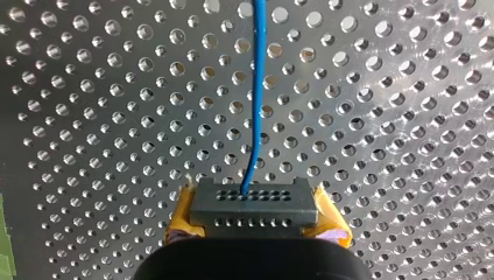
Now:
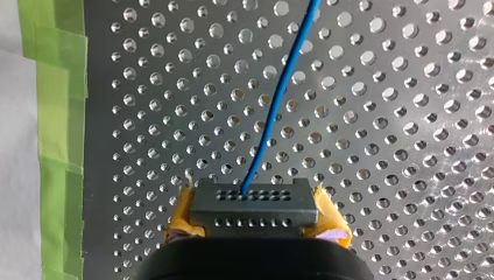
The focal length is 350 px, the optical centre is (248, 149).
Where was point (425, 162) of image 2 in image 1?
[361, 97]
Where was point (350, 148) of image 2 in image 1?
[278, 87]
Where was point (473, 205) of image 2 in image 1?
[415, 142]
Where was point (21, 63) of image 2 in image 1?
out of view
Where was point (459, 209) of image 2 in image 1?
[400, 147]
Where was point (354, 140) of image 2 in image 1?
[282, 77]
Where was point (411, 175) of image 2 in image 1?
[347, 113]
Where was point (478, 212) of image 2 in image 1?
[420, 149]
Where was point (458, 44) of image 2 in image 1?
out of view
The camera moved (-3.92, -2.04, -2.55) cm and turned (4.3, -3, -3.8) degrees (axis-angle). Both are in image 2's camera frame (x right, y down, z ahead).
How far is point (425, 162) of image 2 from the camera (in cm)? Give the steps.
In image 1: (361, 97)
Lens distortion: small
With the camera's turn undone = (361, 97) rotated by (-4.3, 3, 3.8) degrees = (383, 131)
Disparity in x = 383 − 425 = -42 px
Pixels from centre = 383 − 248 = 135 px
Depth = (focal length × move right − pixels from centre × move ahead) ÷ disparity = (350 × (-3.92) − 135 × (-2.55)) ÷ (-42) = (-1372 − (-344.25)) ÷ (-42) = -1027.75 ÷ (-42) = 24.5 cm
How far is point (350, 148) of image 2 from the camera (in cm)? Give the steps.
In image 1: (278, 87)
Lens distortion: small
With the camera's turn undone = (278, 87) rotated by (-4.3, 3, 3.8) degrees = (299, 116)
Disparity in x = 299 − 350 = -51 px
Pixels from centre = 299 − 248 = 51 px
Depth = (focal length × move right − pixels from centre × move ahead) ÷ disparity = (350 × (-3.92) − 51 × (-2.55)) ÷ (-51) = (-1372 − (-130.05)) ÷ (-51) = -1241.95 ÷ (-51) = 24.4 cm
